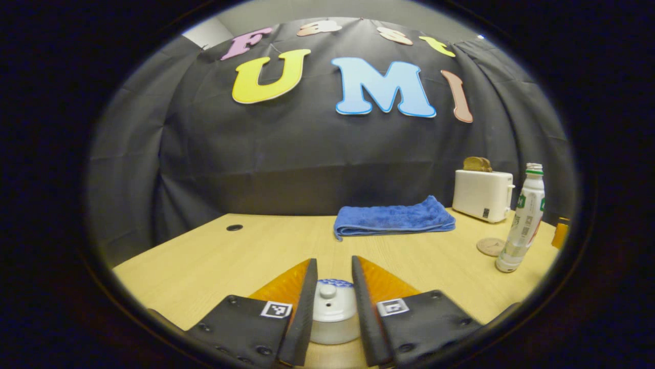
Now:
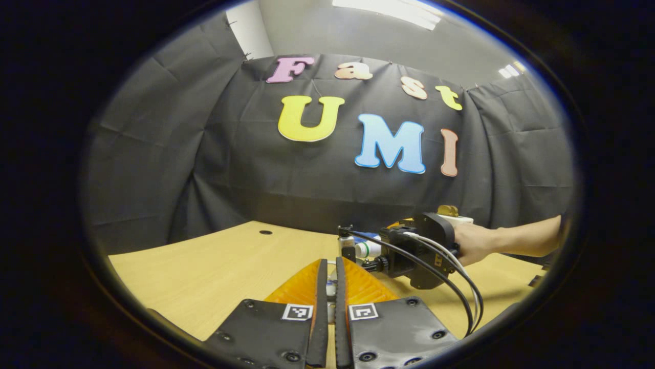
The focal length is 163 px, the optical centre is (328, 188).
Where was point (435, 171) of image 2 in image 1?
[448, 116]
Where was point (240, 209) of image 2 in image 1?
[213, 203]
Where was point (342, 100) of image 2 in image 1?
[307, 51]
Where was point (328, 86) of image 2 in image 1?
[290, 44]
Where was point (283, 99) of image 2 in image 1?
[238, 67]
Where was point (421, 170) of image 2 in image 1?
[431, 113]
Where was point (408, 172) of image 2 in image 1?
[415, 117]
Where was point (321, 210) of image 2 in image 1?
[303, 186]
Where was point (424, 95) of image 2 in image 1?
[409, 42]
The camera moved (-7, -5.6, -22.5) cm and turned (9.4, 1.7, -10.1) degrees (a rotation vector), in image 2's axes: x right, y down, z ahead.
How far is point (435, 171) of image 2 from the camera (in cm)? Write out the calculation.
Same point in image 1: (448, 116)
Lens distortion: too large to triangulate
Depth by eye ≈ 73.6 cm
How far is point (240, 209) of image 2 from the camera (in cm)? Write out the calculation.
Same point in image 1: (213, 203)
Lens distortion: too large to triangulate
Depth by eye ≈ 78.3 cm
